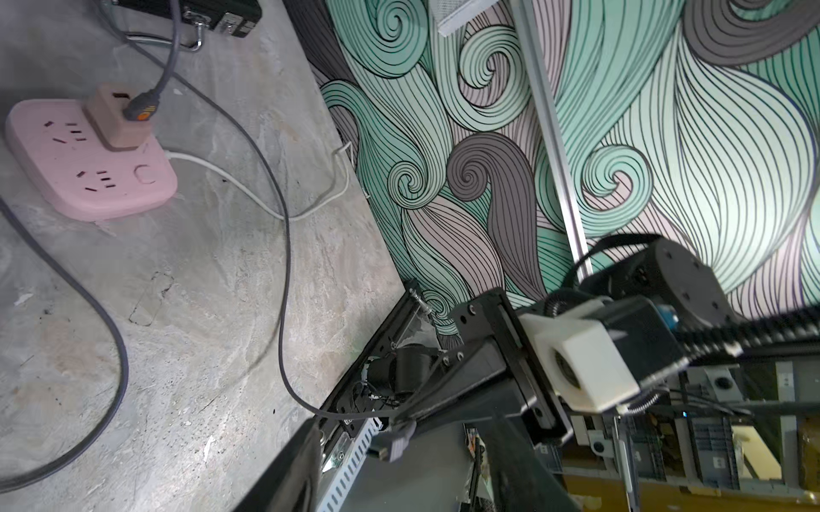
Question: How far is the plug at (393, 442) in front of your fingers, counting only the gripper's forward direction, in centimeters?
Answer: Approx. 3.7 centimeters.

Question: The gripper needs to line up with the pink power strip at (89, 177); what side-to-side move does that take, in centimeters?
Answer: 28.5 centimeters left.

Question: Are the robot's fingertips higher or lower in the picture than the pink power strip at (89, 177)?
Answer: Lower.

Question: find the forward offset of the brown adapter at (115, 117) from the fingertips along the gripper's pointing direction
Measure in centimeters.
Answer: Approx. 21.4 centimeters.

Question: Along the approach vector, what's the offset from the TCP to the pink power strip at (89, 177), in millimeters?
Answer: Approx. 202 millimeters.

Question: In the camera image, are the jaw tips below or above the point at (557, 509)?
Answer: Above.

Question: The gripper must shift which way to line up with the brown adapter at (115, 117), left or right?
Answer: Left.

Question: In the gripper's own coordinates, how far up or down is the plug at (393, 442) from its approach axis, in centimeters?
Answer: 6.8 centimeters down.

